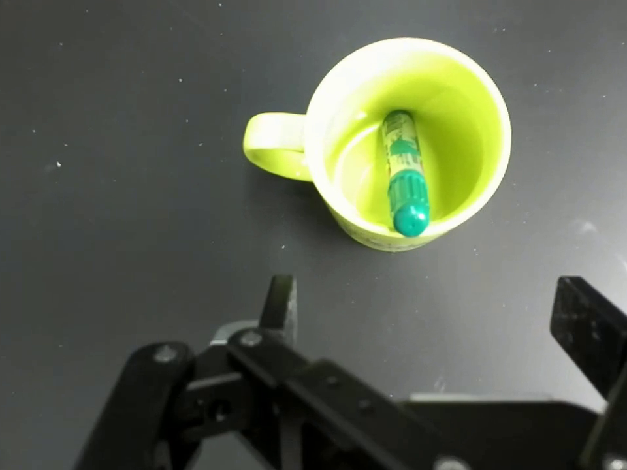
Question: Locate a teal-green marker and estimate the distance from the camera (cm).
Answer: (405, 163), 21 centimetres

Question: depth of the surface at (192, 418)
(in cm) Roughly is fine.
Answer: ~11 centimetres.

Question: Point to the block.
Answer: Not found.

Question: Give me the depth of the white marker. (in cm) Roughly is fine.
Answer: Not in frame.

